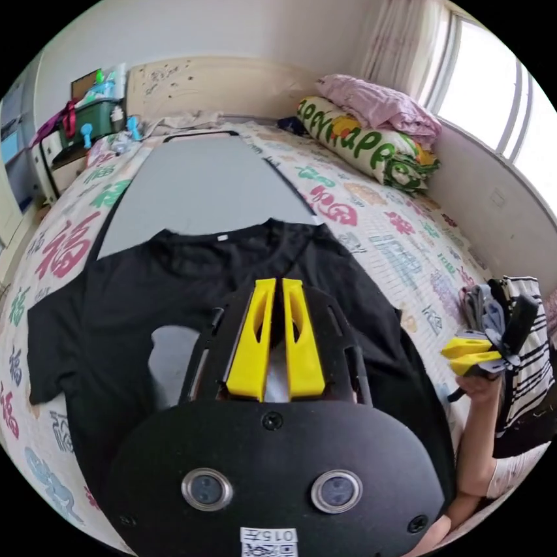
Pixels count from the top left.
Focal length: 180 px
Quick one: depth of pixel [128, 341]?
Pixel [128, 341] sits about 23.7 centimeters away.

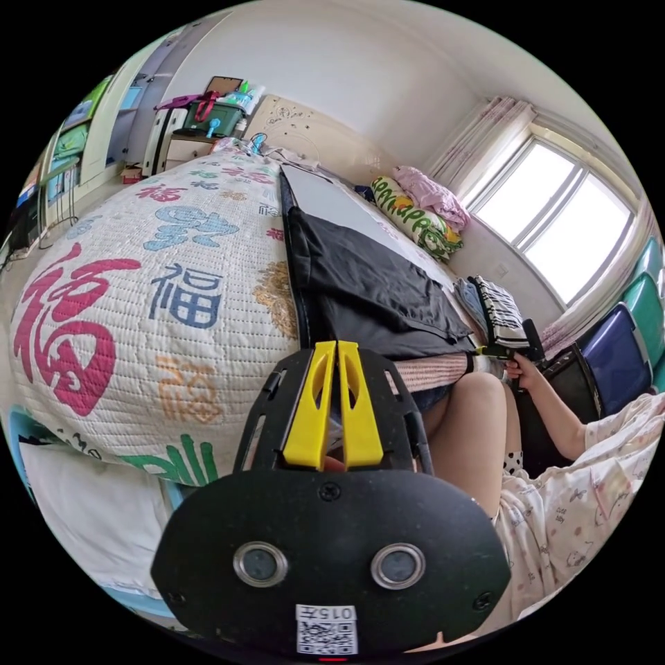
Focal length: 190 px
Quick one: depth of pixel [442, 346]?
Pixel [442, 346] sits about 47.3 centimeters away.

